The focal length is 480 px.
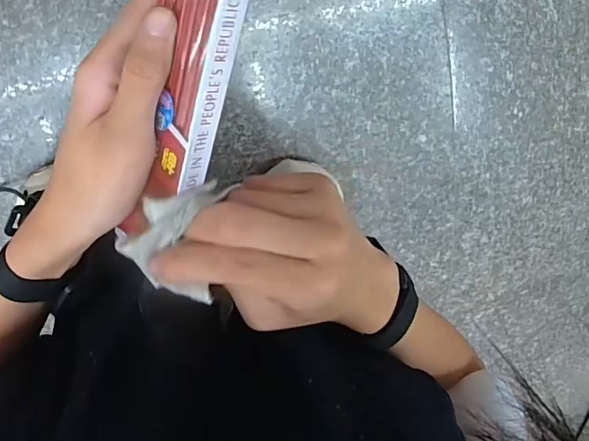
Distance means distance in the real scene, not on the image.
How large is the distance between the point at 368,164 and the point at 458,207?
15.9 centimetres

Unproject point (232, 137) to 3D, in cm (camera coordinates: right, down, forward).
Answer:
(-6.5, -8.8, 49.9)

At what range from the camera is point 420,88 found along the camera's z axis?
0.535 metres

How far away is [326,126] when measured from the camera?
524 millimetres

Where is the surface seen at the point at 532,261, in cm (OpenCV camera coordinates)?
(40.0, 7.2, 72.1)

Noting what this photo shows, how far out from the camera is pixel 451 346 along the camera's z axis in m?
0.319

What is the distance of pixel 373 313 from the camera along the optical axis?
268mm

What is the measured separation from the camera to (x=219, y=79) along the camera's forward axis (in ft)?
0.579

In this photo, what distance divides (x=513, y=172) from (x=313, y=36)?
0.351 meters

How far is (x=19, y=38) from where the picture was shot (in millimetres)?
392

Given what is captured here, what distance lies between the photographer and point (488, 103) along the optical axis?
569 millimetres

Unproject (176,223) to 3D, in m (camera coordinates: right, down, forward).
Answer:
(-0.051, 0.001, 0.205)

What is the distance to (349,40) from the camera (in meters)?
0.487

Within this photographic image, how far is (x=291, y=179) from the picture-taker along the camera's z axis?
0.227 m
